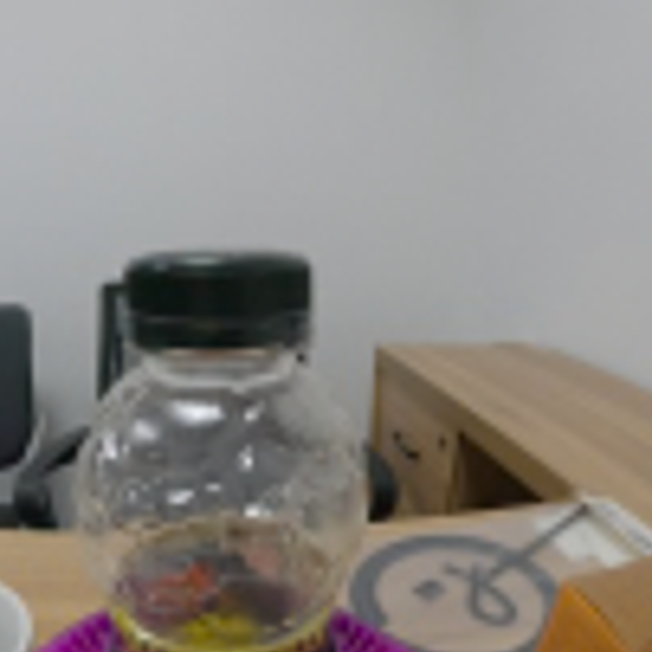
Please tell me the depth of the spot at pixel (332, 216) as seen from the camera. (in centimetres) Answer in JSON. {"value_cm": 154.3}
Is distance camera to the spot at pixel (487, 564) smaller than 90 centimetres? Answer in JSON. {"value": true}
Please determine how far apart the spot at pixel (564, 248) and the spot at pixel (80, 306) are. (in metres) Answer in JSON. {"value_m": 1.253}
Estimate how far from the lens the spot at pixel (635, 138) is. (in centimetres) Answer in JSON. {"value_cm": 99.4}
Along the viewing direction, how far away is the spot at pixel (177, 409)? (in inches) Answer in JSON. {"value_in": 3.6}
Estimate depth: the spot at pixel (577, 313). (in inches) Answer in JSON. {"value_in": 49.1}
